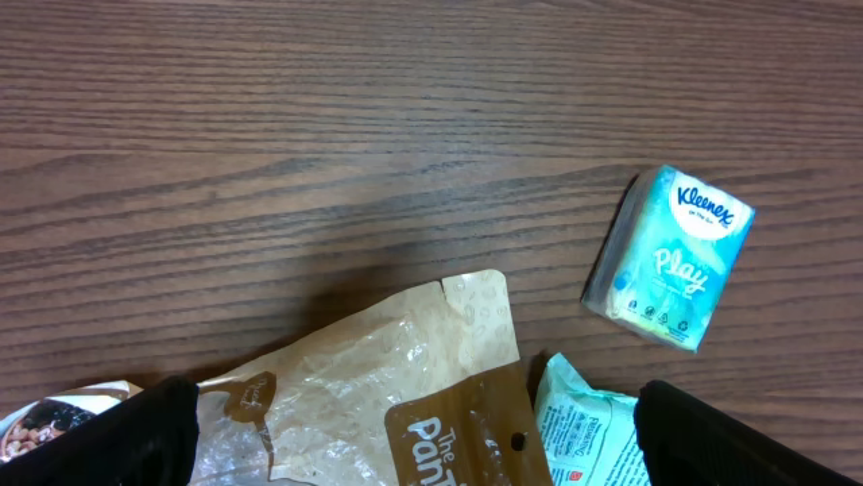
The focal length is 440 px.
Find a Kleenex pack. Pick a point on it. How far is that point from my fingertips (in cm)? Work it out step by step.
Where the fingertips would meet: pixel (426, 402), depth ≈ 9.5 cm
Kleenex pack: pixel (670, 259), depth ≈ 19.6 cm
Forward = object depth - fingertip depth = 19.6 - 9.5 = 10.1 cm
Right of the fingertips ≈ 11.0 cm
Down from the fingertips ≈ -2.6 cm
Distance = √(forward² + right² + down²) = √(10.1² + 11.0² + (-2.6)²) = 15.2 cm
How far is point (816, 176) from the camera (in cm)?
23.1
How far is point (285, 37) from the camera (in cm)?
21.2
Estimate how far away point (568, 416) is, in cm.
19.1
